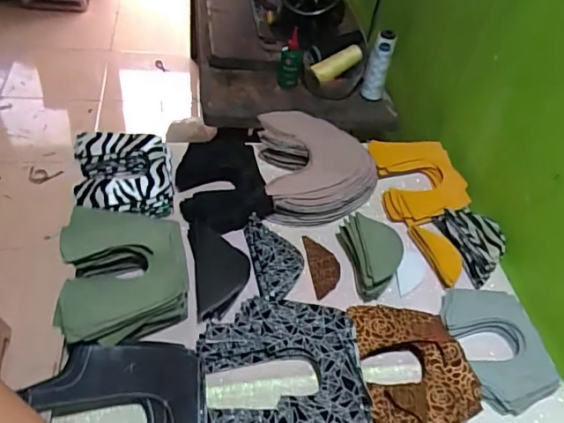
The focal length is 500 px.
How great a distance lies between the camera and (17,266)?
62.02 inches

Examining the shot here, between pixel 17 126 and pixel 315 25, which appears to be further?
pixel 17 126

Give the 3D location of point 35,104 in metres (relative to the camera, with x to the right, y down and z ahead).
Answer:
(-1.135, -0.493, 2.290)

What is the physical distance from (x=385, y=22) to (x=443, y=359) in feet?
2.381

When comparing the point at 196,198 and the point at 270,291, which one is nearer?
the point at 270,291

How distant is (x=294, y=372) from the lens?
1.937ft

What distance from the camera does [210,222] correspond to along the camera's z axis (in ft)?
2.412

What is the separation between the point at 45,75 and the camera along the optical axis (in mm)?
2575

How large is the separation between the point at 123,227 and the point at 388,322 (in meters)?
0.357

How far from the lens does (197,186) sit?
78.6 centimetres

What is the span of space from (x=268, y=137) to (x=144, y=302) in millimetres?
353

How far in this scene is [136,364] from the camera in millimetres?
548

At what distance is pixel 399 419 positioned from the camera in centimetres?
53.9

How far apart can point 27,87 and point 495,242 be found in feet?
7.614

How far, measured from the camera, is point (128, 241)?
628mm

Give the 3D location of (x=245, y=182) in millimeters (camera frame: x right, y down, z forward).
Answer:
(-57, -45, 773)

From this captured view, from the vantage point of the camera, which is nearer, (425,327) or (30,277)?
(425,327)

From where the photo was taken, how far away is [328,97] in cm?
99.9

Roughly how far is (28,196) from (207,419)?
148.9 cm

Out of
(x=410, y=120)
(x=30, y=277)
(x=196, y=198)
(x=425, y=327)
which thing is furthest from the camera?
(x=30, y=277)

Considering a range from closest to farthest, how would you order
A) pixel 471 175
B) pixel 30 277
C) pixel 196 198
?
pixel 196 198, pixel 471 175, pixel 30 277

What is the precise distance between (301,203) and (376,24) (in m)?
0.526

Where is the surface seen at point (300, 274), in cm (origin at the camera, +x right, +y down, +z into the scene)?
(2.5, 8.6, 67.5)
